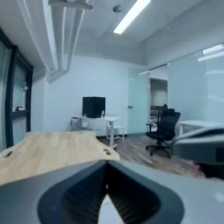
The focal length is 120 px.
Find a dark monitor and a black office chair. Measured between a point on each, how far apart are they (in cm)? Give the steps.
Dark monitor: pixel (93, 107), depth: about 268.0 cm
Black office chair: pixel (166, 134), depth: about 252.4 cm
Offset across the image: about 177.0 cm
Depth offset = 268.0 - 252.4 = 15.6 cm
Distance = sqrt(offset across the image^2 + depth offset^2) = sqrt(177.0^2 + 15.6^2) = 177.7 cm
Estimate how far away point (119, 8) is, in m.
2.086
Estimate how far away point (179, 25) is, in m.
2.821
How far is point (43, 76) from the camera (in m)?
2.229
